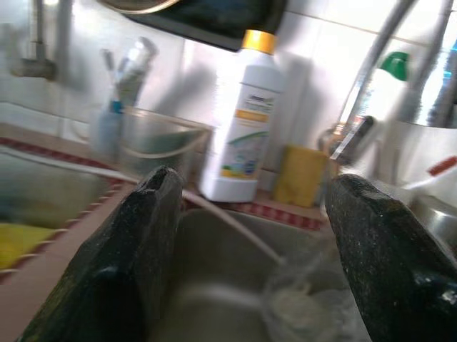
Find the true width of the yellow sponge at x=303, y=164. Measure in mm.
Width-wise, the yellow sponge at x=303, y=164 comes in at 64 millimeters.
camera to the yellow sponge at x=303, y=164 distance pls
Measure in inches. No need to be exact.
From the viewpoint of this photo, the yellow sponge at x=303, y=164 is 17 inches away.
